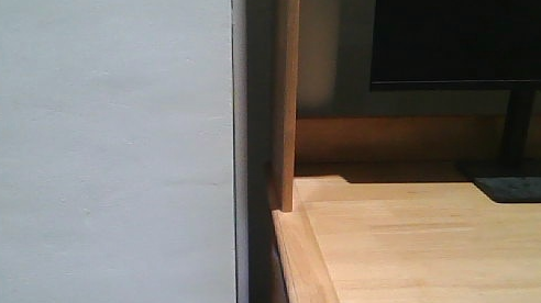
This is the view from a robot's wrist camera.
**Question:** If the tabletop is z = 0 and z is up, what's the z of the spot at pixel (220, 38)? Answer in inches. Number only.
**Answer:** 9.1

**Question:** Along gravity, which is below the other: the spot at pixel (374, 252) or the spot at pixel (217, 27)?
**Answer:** spot at pixel (374, 252)

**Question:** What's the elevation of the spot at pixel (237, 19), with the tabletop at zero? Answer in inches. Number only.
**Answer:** 9.9

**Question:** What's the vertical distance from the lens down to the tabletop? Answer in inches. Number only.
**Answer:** 11.8

